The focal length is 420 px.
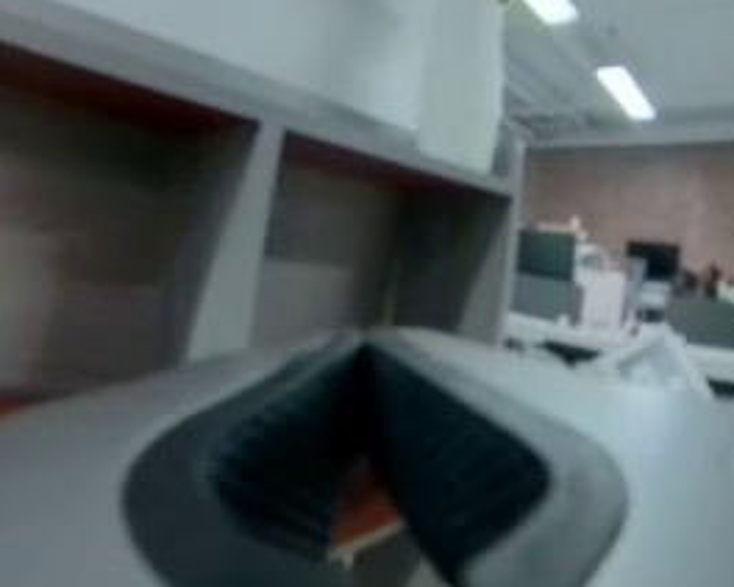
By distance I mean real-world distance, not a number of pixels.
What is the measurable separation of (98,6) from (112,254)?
0.572ft

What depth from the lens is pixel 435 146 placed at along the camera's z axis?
32.4cm

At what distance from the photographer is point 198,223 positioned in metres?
0.234

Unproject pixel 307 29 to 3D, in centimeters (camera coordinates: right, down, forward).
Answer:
(-5.6, -23.5, 32.4)

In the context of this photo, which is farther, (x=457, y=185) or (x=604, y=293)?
(x=604, y=293)

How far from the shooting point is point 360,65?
376 mm

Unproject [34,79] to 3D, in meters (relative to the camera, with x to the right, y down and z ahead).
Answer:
(-0.173, -0.094, 0.160)

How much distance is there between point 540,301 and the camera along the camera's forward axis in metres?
2.322

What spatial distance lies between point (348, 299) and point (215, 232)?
0.732 ft

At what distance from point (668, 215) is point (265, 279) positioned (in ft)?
16.527

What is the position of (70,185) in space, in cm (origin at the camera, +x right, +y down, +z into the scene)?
(-19.6, -5.7, 23.8)

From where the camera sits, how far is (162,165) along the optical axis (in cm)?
27.0

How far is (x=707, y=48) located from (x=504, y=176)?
3.637 m

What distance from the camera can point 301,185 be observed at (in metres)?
0.356

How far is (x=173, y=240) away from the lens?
0.265m

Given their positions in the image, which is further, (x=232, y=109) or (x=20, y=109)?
(x=20, y=109)

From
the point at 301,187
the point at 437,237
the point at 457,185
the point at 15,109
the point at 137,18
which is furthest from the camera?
the point at 437,237

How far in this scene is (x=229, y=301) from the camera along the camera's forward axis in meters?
0.206

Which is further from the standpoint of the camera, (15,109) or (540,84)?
(540,84)

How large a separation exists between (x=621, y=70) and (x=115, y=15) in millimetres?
3380

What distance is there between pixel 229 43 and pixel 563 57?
366.0 centimetres

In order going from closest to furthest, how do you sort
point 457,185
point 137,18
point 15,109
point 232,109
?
1. point 232,109
2. point 15,109
3. point 137,18
4. point 457,185

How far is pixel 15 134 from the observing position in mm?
205
